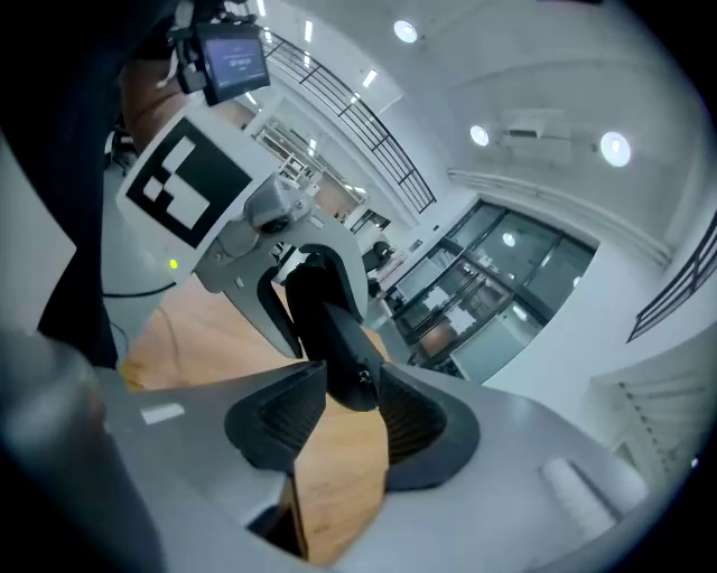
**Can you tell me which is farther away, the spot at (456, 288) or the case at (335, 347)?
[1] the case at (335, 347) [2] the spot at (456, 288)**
2

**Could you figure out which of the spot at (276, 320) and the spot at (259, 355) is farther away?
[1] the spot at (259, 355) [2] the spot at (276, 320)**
1

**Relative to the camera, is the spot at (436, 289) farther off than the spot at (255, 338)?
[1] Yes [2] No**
1

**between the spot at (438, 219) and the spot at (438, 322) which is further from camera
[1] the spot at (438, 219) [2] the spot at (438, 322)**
1

